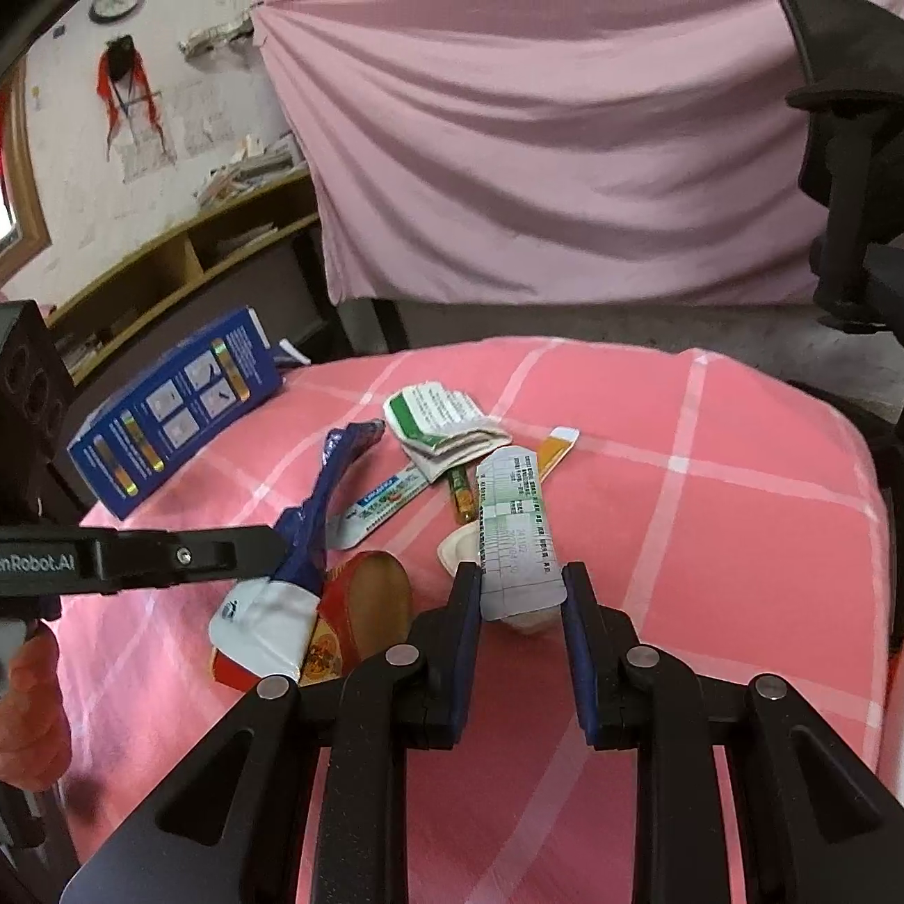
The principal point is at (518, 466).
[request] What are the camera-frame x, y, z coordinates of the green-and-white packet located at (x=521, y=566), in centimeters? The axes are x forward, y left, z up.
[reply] (11.3, -0.2, -2.8)
